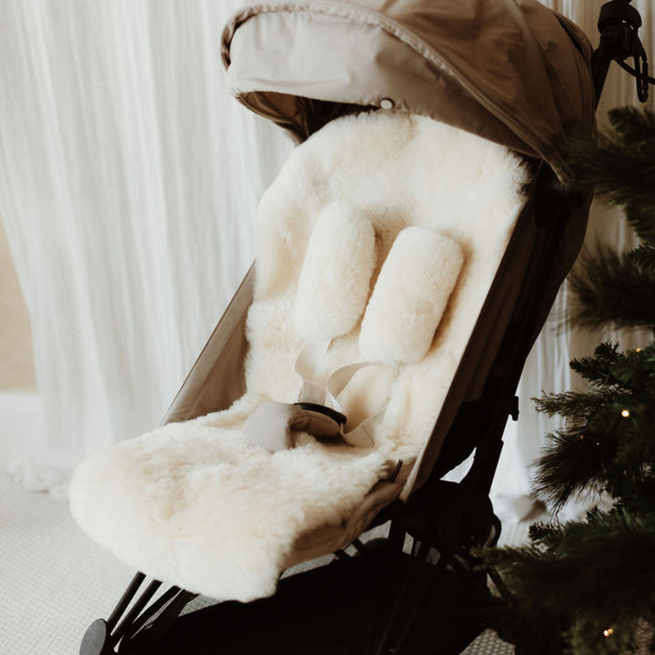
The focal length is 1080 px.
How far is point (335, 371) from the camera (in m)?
1.36
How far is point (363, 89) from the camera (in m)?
1.12
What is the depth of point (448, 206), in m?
1.30
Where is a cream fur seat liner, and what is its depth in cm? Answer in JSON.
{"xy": [311, 482], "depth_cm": 115.7}
